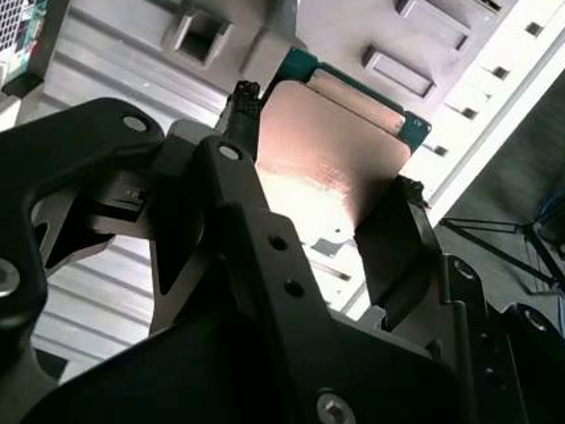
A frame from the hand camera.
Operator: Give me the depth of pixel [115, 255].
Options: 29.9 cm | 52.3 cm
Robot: 52.3 cm
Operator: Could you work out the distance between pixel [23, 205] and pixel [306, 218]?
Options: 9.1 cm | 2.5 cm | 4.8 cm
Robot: 9.1 cm
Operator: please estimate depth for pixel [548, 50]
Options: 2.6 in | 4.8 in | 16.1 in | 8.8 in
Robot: 16.1 in
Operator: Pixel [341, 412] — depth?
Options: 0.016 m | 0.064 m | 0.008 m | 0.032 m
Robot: 0.064 m
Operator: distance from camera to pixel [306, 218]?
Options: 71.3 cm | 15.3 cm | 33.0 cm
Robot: 15.3 cm
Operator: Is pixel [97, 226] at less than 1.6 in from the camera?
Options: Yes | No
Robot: No
